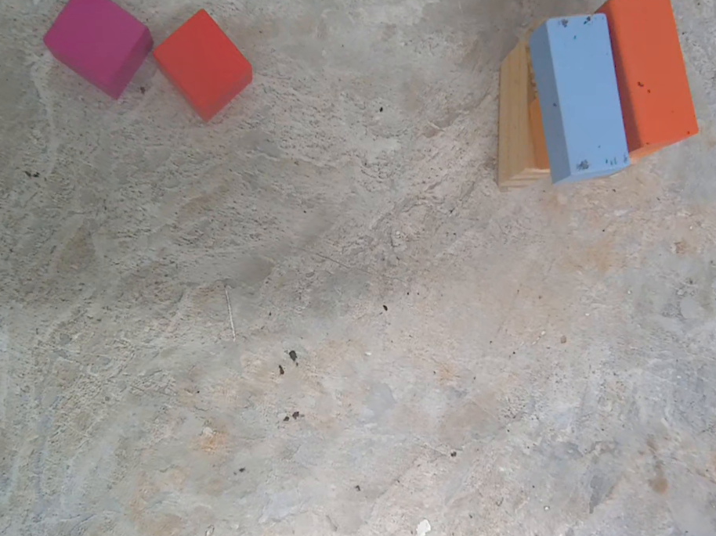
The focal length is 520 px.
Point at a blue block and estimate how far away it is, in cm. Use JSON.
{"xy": [570, 48], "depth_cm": 21.7}
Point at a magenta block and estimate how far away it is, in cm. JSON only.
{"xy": [100, 42], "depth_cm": 21.9}
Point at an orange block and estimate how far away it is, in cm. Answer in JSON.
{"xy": [643, 26], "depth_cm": 22.4}
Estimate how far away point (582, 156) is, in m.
0.22
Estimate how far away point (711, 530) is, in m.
0.30
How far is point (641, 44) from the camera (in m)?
0.22
